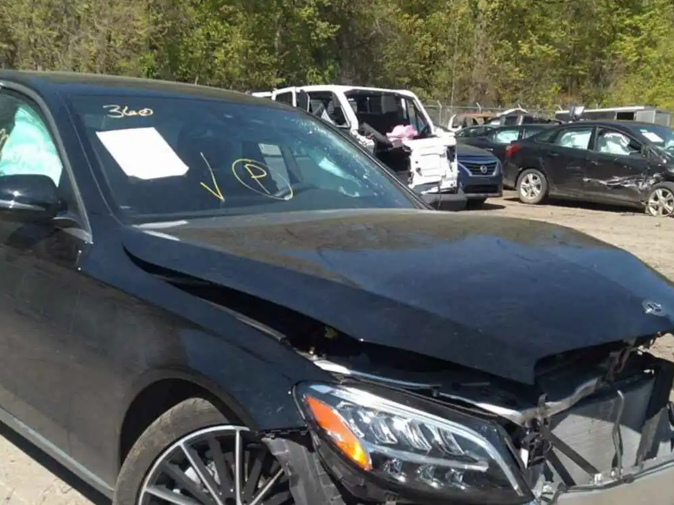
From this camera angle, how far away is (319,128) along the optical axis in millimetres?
4565

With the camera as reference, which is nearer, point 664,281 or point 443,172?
point 664,281

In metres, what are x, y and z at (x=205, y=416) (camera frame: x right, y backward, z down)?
(-0.41, -2.78, 0.50)

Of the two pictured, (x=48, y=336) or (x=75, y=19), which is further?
(x=75, y=19)

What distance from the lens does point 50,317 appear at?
11.2ft

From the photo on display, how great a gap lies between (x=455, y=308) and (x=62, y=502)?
2.11 metres

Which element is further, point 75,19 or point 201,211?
point 75,19

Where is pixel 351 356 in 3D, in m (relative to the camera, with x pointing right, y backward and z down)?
(0.04, -2.62, 0.30)

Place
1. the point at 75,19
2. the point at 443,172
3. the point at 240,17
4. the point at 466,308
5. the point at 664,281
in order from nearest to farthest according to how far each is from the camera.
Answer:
the point at 466,308
the point at 664,281
the point at 443,172
the point at 75,19
the point at 240,17

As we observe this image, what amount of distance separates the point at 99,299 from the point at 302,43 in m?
29.0

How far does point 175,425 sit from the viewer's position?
2851mm

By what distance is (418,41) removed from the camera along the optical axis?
40054 millimetres

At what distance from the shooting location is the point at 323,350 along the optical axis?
104 inches

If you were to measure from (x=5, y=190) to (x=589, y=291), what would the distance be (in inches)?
81.6

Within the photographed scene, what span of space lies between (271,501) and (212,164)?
160 cm

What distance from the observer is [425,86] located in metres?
40.6

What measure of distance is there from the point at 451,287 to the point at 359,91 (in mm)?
12965

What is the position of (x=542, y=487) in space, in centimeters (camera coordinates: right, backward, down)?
(57, -256, 66)

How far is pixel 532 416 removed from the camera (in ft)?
8.41

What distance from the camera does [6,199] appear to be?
3.31 m

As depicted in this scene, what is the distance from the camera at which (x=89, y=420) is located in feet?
10.6

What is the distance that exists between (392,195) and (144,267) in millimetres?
1555

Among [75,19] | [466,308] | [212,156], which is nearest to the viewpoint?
[466,308]
